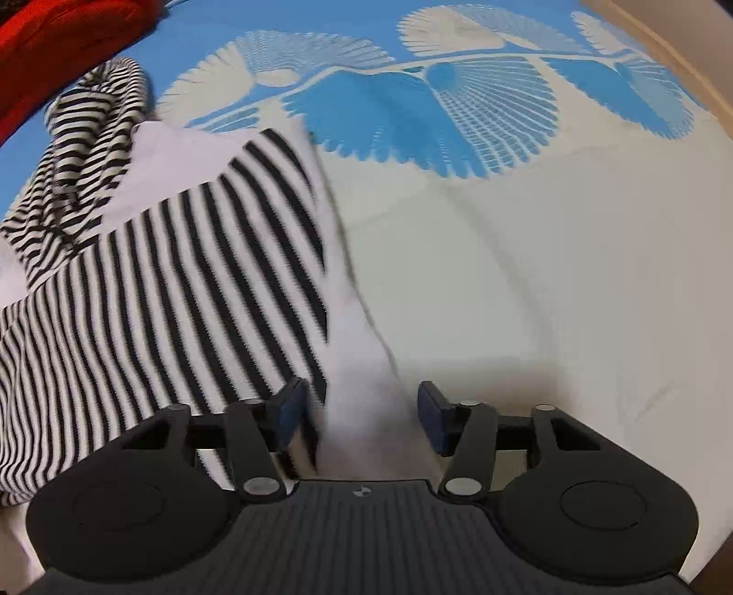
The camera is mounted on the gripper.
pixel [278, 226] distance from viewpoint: 200 millimetres
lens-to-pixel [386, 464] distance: 152 millimetres
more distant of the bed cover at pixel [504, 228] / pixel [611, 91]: pixel [611, 91]
